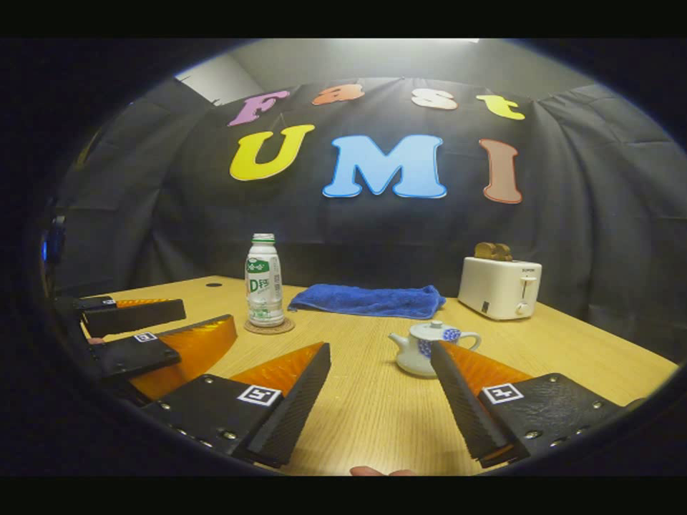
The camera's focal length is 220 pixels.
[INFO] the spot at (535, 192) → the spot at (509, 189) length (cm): 14.2
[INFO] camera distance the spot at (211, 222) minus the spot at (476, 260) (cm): 18.1
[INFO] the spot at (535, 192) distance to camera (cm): 51.3
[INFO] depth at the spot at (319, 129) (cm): 64.4
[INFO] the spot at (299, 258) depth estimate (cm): 69.7
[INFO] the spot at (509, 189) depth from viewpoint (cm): 54.5
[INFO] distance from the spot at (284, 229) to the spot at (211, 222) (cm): 31.4
